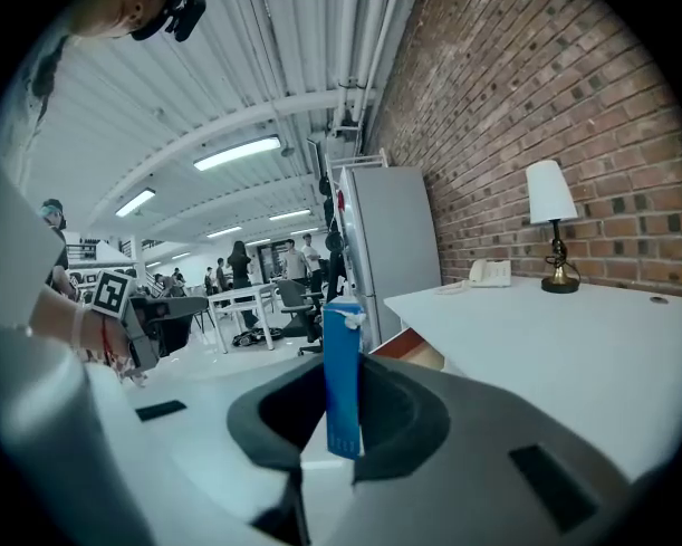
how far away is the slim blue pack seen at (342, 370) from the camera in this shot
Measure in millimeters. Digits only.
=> 89
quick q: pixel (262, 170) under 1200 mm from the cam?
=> No.
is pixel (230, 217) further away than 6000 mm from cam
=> No.
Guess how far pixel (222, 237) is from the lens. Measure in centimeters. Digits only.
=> 356.2
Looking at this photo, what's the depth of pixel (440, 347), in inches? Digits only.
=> 11.1
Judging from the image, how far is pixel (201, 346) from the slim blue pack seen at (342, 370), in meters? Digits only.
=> 3.103
